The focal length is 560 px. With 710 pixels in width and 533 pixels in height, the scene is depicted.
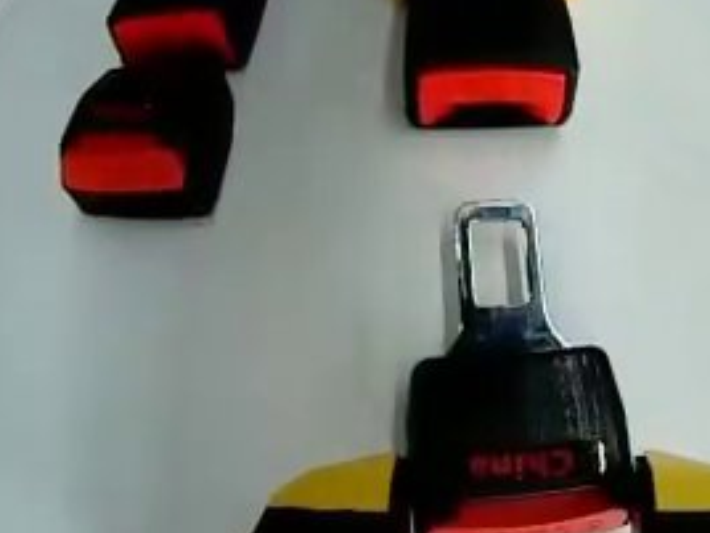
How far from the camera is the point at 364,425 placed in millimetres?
144

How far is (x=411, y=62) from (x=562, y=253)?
0.228 feet

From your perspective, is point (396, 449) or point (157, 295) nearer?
point (396, 449)

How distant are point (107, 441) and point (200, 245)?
0.217 ft

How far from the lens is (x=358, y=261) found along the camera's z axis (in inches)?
6.29

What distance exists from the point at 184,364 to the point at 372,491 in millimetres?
80

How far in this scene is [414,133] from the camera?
6.76 inches

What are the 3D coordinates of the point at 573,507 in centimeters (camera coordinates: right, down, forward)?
(4.6, 5.5, 11.1)

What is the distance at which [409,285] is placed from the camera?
0.510 ft

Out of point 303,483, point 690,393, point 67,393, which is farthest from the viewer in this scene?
point 67,393

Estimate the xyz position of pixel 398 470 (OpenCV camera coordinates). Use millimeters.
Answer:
(7, 40, 106)

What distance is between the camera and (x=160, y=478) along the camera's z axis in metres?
0.15

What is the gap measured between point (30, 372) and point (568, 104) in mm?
191

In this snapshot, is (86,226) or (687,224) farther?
(86,226)

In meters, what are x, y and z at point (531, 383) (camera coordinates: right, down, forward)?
(0.040, 0.027, 0.124)

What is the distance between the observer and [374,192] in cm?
16.7

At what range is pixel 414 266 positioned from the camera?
15.7 centimetres

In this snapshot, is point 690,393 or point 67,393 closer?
point 690,393

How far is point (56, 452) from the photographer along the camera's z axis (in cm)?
15.3

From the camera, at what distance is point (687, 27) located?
174mm

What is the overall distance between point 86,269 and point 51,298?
0.056 ft

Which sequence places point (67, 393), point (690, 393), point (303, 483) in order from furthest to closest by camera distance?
point (67, 393) > point (690, 393) > point (303, 483)

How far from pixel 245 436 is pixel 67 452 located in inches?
2.44
